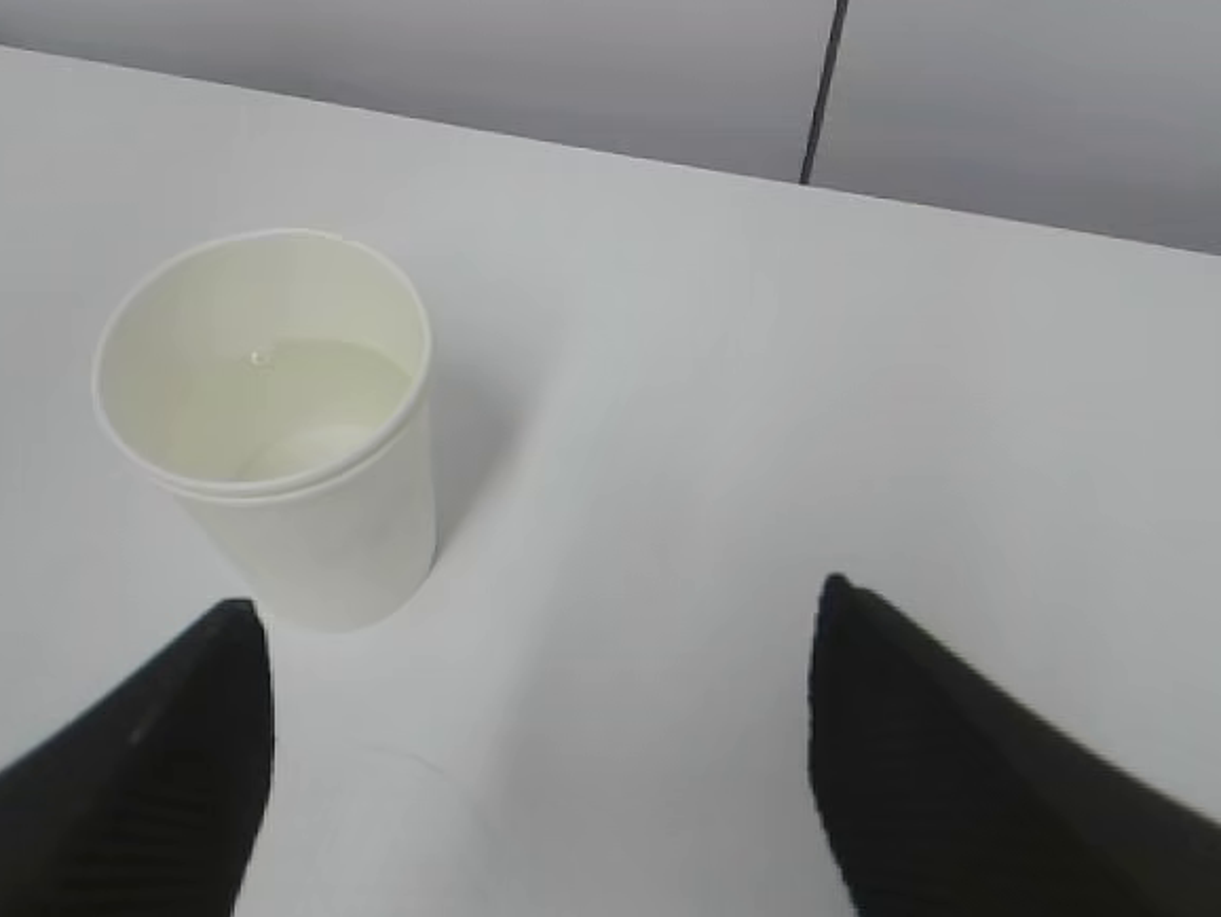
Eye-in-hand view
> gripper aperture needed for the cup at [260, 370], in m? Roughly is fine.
0.07 meters
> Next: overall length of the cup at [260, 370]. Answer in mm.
99 millimeters
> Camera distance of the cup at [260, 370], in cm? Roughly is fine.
28 centimeters
